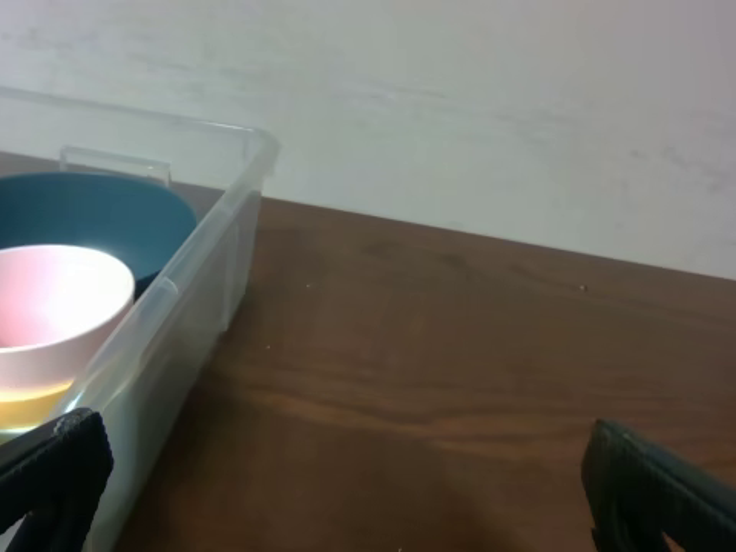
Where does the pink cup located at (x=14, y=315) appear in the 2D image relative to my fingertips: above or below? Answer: above
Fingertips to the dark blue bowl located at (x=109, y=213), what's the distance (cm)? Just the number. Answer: 32.8
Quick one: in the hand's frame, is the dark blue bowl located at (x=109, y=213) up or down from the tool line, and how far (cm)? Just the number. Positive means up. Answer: -4.0
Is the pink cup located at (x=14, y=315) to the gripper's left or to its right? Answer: left
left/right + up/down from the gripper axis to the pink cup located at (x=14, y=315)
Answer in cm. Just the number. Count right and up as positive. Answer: -14.0, -3.3
